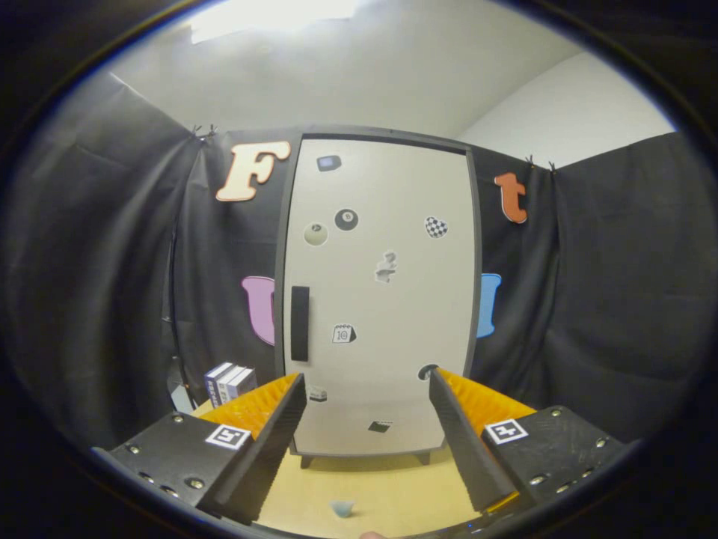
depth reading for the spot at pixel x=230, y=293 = 32.6 inches
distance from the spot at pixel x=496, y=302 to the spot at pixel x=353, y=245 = 31.1 inches
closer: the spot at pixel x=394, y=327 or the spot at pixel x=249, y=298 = The spot at pixel x=394, y=327
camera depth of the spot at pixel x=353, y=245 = 16.3 inches
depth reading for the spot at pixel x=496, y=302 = 35.6 inches
